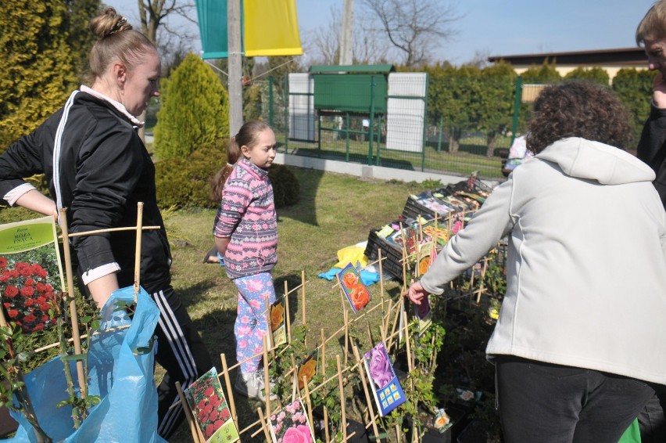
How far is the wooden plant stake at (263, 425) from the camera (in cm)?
176.9
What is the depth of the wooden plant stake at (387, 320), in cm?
258.6
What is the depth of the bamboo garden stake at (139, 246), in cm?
132.9
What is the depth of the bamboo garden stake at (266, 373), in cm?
177.7
